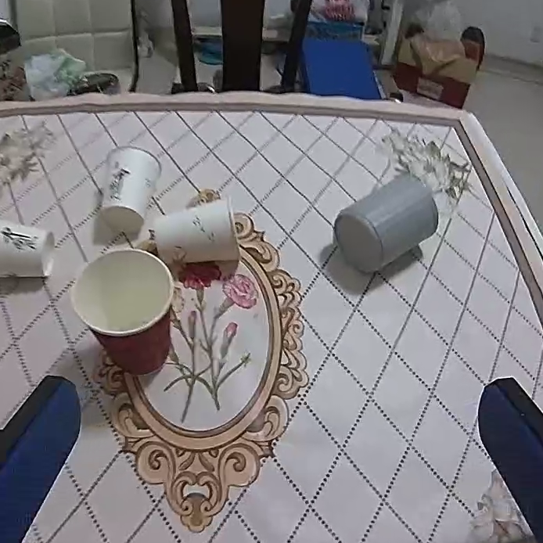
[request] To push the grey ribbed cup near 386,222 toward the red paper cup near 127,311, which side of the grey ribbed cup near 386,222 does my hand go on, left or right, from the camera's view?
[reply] right
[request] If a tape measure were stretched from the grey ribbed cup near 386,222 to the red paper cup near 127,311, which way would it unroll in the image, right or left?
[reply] left
